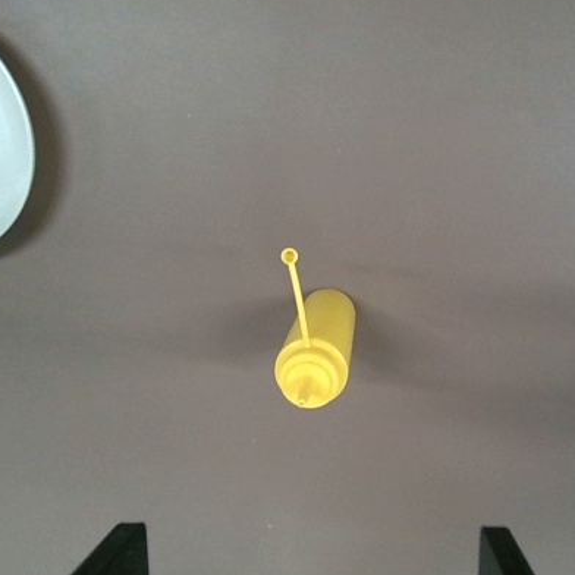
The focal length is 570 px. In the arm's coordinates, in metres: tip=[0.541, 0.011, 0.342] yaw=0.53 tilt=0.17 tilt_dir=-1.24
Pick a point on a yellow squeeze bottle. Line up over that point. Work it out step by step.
Yellow squeeze bottle: at (311, 367)
Spot straight below the gripper: (351, 290)
Offset right in the image ≈ -0.021 m
Offset up in the image ≈ -0.018 m
Image right, in the arm's axes = (cos(yaw), sin(yaw)) = (cos(0.53), sin(0.53)) = (0.863, 0.506)
Image up, in the arm's axes = (-sin(yaw), cos(yaw)) = (-0.506, 0.863)
Move = offset right · image right + offset up · image up = -0.021 · (0.863, 0.506) + (-0.018) · (-0.506, 0.863) = (-0.009, -0.026) m
Goal = tip + move = (0.541, 0.011) + (-0.009, -0.026) = (0.532, -0.015) m
Distance to move = √((-0.009)² + (-0.026)²) = 0.028 m
Lined up before the move (within 0.02 m)? 0.028 ≥ 0.02, so no
